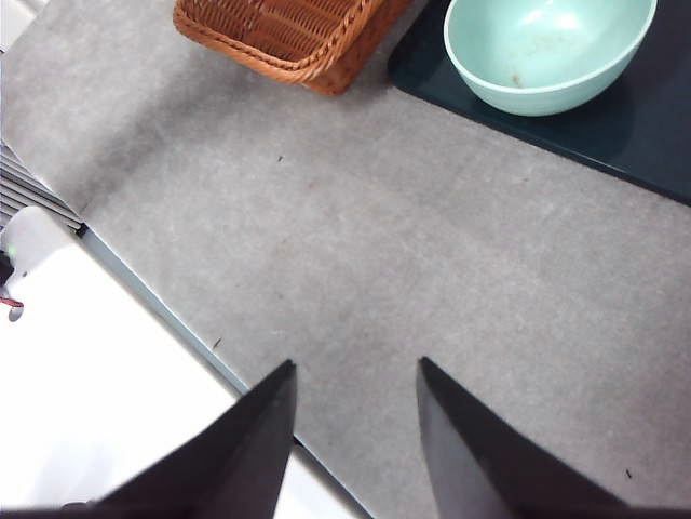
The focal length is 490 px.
The brown wicker basket at <327, 53>: nearer than 100 mm to the end effector's fingertips? (yes/no)
no
What's the depth of the bowl at <531, 56> in this frame? (Unit: millimeters) Roughly is fine. Just the number.
349
From the wrist camera view, how far is the dark teal plate at <632, 132> from the fingertips? (Unit: millimeters) Roughly is fine. Just the number.
274
For the bowl at <531, 56>, give the up-or-down offset from the gripper's boresight in the wrist image. (Unit: millimeters) Roughly is fine. Just the number. Positive means up.
+80
gripper has to go left to reach the bowl at <531, 56>? (yes/no)
no
